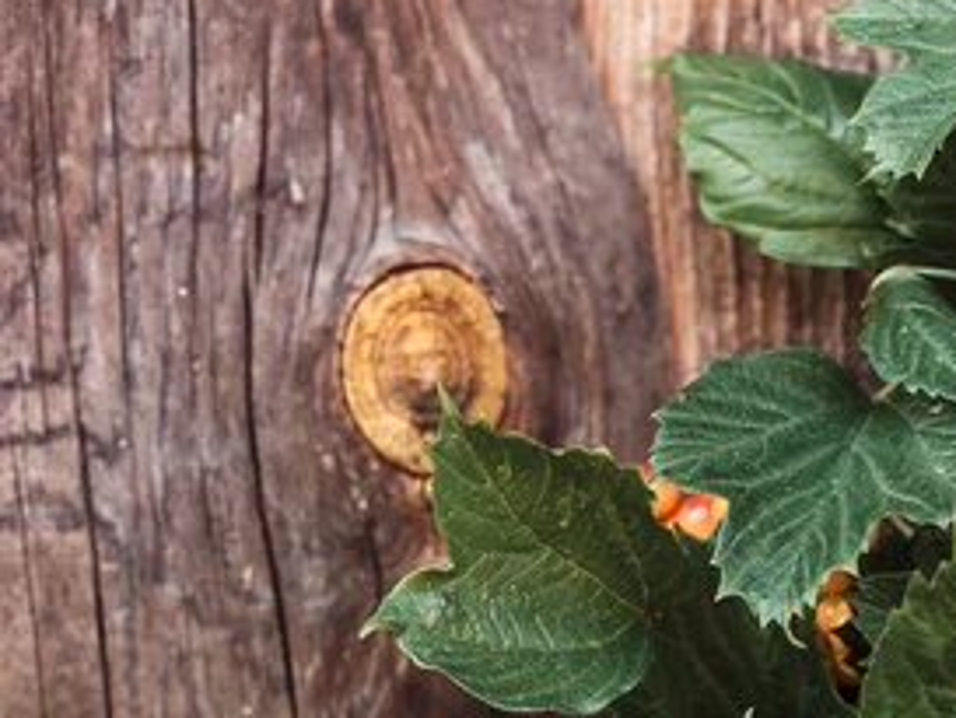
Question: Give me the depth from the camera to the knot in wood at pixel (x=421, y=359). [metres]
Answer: 0.588 m

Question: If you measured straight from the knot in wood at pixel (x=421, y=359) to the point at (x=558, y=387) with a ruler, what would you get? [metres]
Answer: 0.027 m

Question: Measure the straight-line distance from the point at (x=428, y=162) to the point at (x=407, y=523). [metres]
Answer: 0.065 m

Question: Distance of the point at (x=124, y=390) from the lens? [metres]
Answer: 0.589 m

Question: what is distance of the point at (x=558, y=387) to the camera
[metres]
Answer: 0.599 m

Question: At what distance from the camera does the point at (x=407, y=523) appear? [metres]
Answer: 0.596 m

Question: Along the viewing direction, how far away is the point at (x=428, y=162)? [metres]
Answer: 0.589 m

